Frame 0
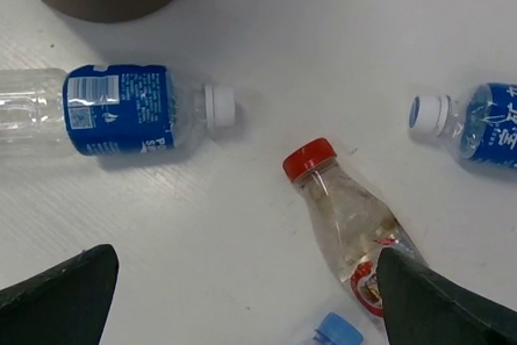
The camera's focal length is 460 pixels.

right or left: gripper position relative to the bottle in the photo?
Left
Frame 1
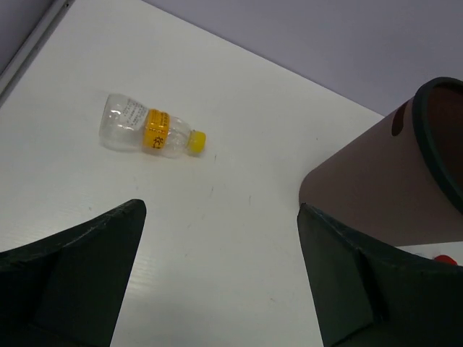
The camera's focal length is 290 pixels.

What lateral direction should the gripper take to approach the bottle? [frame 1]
Left
